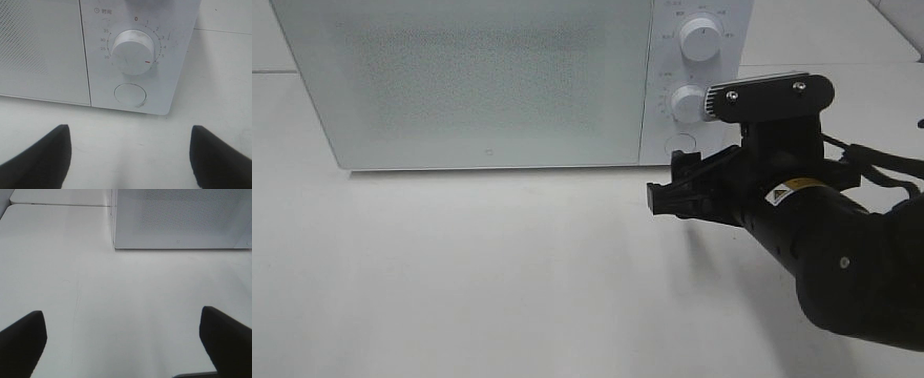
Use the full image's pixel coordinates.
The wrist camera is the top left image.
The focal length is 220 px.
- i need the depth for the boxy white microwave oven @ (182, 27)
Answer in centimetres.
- That's 17.4 cm.
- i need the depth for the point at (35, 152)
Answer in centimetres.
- That's 8.7 cm.
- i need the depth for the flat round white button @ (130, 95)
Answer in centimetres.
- That's 24.1 cm.
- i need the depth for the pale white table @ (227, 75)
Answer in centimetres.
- That's 34.7 cm.
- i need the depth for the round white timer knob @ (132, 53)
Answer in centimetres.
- That's 17.8 cm.
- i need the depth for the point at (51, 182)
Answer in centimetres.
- That's 9.7 cm.
